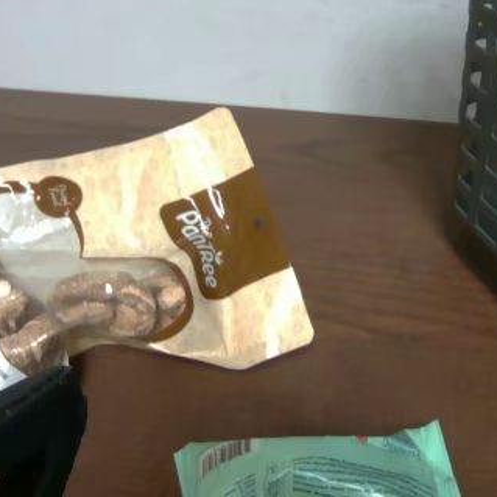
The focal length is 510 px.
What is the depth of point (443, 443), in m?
0.236
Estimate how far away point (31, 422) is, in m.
0.079
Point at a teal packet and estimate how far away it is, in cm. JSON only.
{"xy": [398, 465], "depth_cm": 20.3}
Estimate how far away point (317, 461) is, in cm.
19.4
